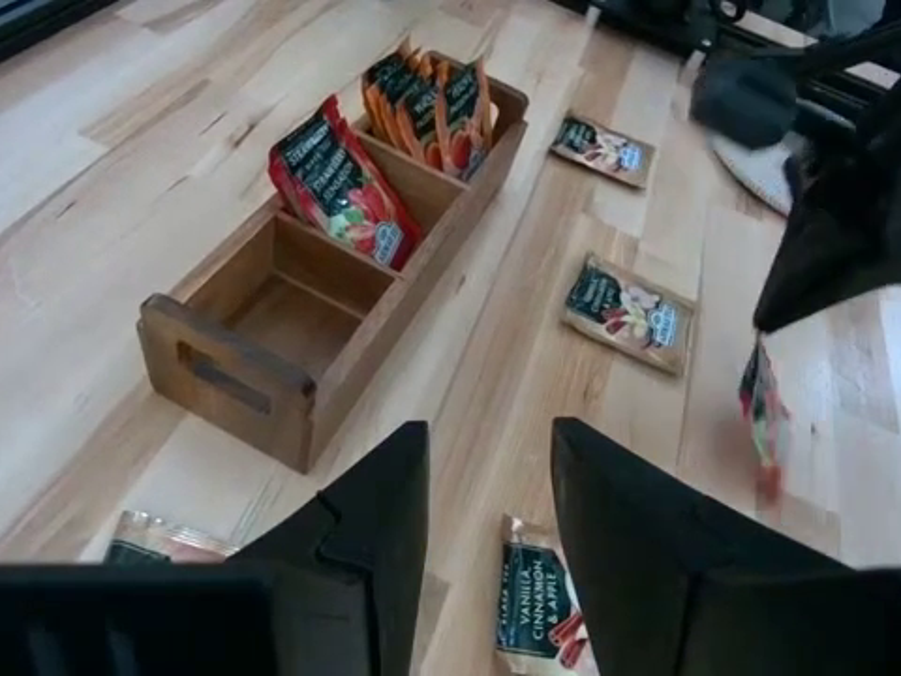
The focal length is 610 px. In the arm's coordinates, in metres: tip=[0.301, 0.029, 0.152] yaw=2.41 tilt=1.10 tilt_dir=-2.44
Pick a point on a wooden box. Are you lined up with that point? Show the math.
Wooden box: pixel (288, 338)
Where the gripper would land if lowered vertically: (361, 669)
Error right in the picture ≈ -0.049 m
Error up in the picture ≈ 0.136 m
Picture right, in the arm's axes = (cos(yaw), sin(yaw)) = (cos(2.41), sin(2.41)) = (-0.744, 0.668)
Picture up, in the arm's axes = (-sin(yaw), cos(yaw)) = (-0.668, -0.744)
Move = error right × picture right + error up × picture up = -0.049 × (-0.744, 0.668) + 0.136 × (-0.668, -0.744) = (-0.054, -0.134) m
Goal = tip + move = (0.301, 0.029) + (-0.054, -0.134) = (0.247, -0.105) m
Length of the move = √((-0.054)² + (-0.134)²) = 0.144 m
Lined up (within 0.02 m)? 0.144 ≥ 0.02, so no
